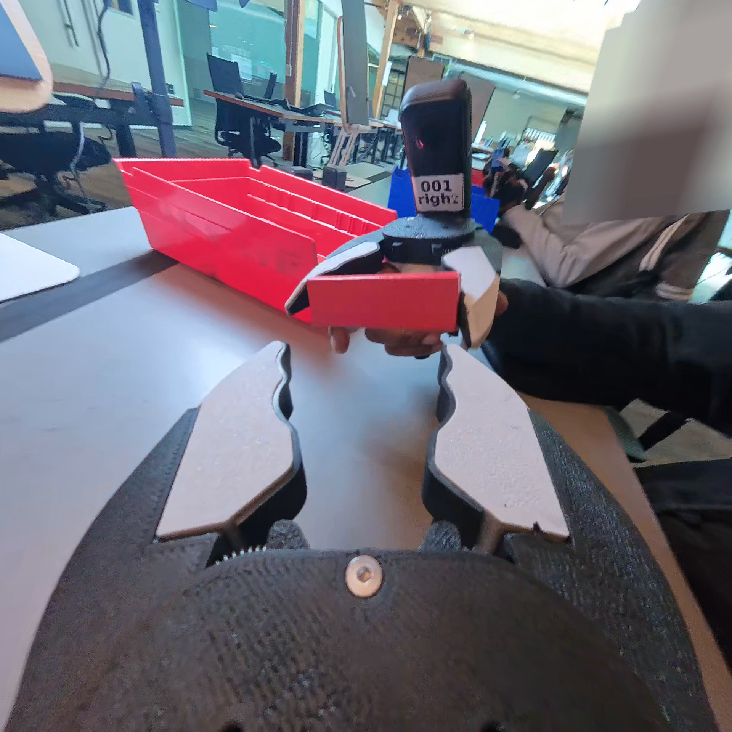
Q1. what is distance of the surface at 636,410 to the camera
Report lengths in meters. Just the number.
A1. 1.56

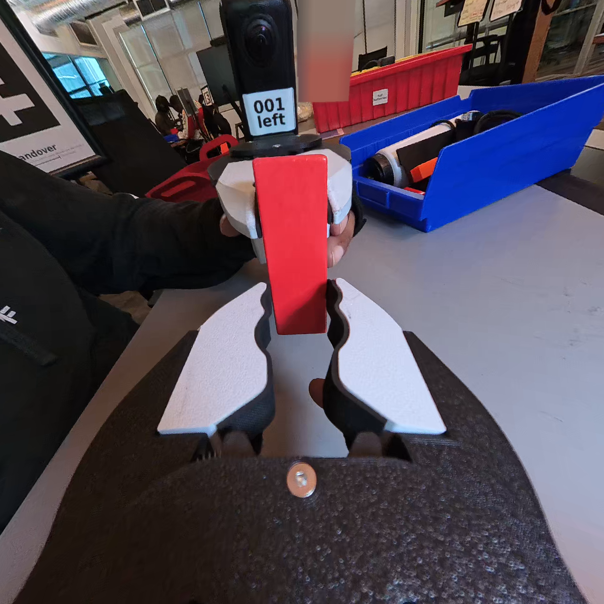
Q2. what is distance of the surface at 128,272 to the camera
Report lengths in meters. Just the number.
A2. 0.36

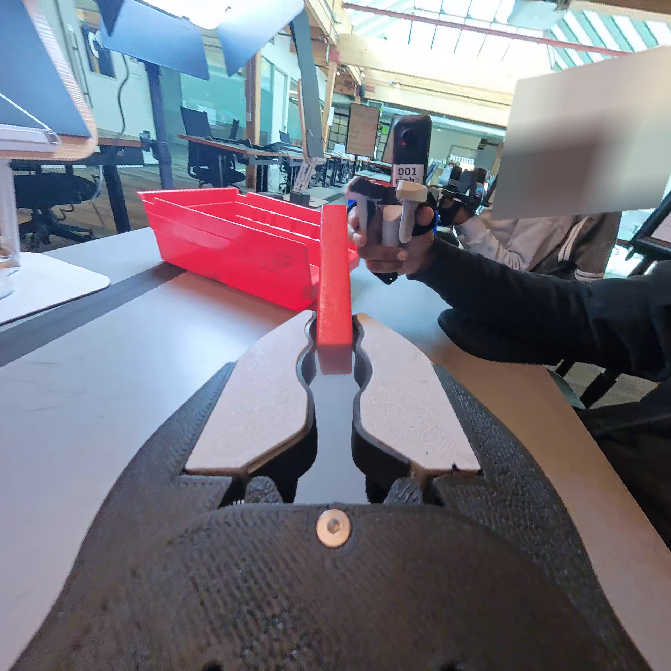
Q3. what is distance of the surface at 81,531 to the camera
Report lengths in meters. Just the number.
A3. 0.16

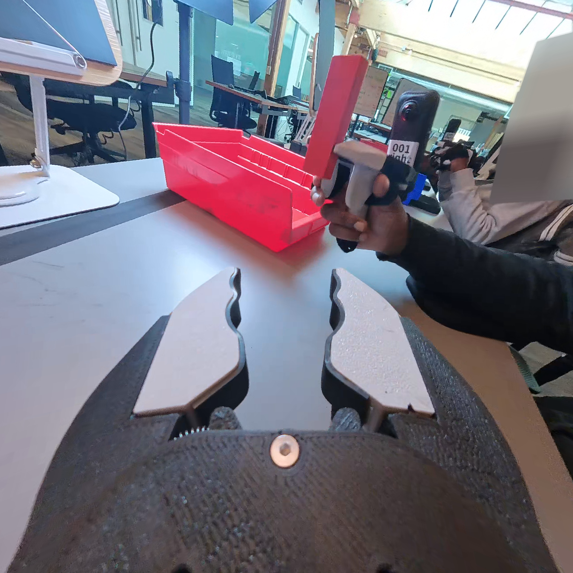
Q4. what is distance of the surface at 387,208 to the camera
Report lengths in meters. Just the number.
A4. 0.30

